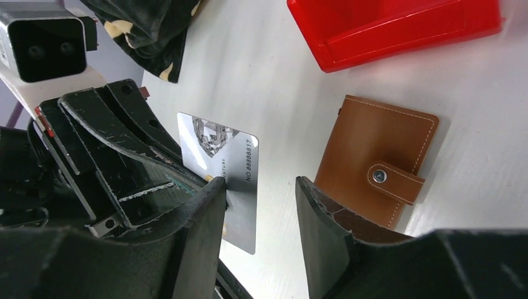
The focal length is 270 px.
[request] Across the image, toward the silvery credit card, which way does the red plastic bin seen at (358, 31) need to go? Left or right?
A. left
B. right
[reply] A. left
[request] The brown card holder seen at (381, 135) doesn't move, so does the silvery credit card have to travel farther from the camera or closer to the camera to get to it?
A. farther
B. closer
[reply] A. farther
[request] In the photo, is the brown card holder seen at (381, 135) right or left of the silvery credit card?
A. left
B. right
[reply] B. right
